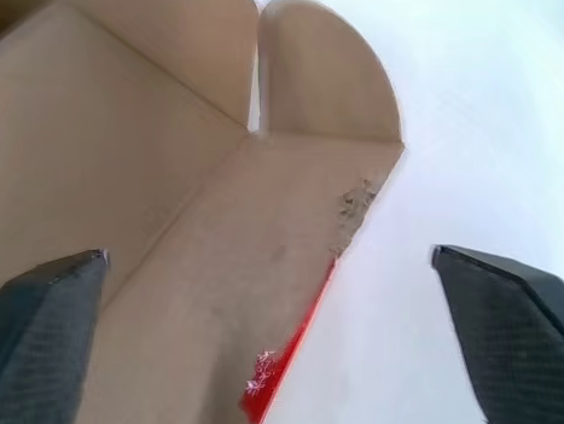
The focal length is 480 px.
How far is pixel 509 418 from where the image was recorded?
0.076m

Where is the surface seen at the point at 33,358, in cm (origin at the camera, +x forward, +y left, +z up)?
(6.2, 3.4, -2.0)

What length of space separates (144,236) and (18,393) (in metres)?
0.122

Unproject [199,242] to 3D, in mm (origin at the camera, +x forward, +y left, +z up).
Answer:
(177, 31, -11)

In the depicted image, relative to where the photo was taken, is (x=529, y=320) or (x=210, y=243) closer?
(x=529, y=320)

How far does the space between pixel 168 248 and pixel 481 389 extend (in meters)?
0.122

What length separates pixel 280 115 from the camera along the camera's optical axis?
21.7 cm

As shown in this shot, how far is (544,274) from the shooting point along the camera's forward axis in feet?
0.252

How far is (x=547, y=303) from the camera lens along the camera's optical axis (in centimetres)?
7.0

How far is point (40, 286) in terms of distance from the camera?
70 millimetres

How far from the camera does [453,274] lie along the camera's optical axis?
97 mm

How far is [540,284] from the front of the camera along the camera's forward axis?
0.074 meters

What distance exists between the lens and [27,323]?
62 mm

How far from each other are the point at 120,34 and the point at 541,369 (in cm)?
20.0

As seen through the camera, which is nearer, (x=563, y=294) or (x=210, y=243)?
(x=563, y=294)

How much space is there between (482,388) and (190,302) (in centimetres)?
9.4

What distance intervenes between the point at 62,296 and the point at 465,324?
73mm

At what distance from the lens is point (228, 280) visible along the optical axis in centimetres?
15.8

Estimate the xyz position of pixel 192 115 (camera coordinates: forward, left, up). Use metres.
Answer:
(0.217, 0.041, 0.044)
